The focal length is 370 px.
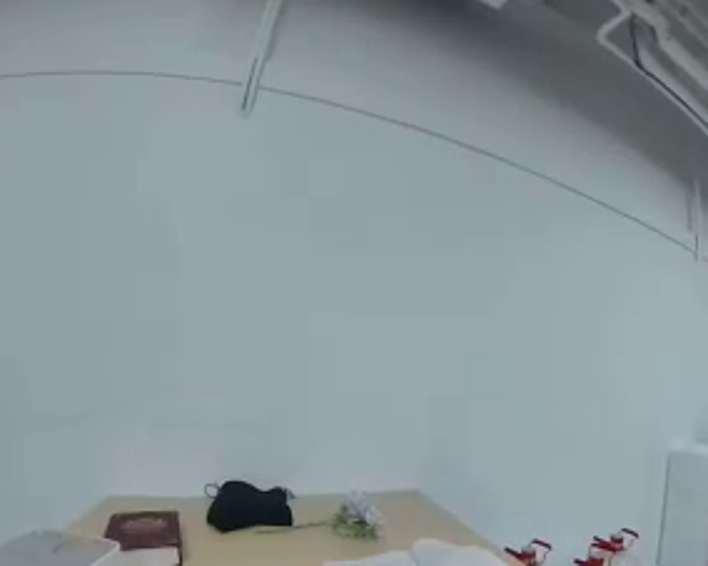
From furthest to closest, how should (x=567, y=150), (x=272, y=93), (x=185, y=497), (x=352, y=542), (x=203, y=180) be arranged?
(x=567, y=150) → (x=272, y=93) → (x=203, y=180) → (x=185, y=497) → (x=352, y=542)

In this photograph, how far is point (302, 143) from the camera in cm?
141.1

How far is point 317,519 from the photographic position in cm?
86.9

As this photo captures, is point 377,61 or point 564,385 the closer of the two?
point 564,385

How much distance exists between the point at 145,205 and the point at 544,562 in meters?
1.842

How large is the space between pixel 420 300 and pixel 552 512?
1.070 meters

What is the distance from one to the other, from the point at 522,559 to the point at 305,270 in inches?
50.47

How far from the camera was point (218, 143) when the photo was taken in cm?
134.3

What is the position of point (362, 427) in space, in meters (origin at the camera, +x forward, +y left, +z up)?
(1.199, -0.013, -0.470)

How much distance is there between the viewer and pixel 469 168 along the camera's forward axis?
5.081 feet

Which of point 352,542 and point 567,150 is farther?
point 567,150

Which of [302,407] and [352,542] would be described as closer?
[352,542]

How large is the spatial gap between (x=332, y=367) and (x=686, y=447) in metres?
1.995

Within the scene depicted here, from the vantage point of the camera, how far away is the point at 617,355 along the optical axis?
4.925 feet

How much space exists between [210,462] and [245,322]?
1.437 ft

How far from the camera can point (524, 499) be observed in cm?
122.0

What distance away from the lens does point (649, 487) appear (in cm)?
136.0

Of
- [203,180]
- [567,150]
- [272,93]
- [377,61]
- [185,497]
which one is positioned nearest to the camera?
[185,497]

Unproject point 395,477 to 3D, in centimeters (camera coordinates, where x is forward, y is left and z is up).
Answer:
(116.9, -11.3, -65.4)

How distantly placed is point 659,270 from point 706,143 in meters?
1.597

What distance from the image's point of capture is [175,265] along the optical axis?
121.9cm

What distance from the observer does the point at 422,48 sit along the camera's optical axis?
166.2 centimetres

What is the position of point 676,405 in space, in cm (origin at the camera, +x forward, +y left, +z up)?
(153.3, -180.6, -60.9)
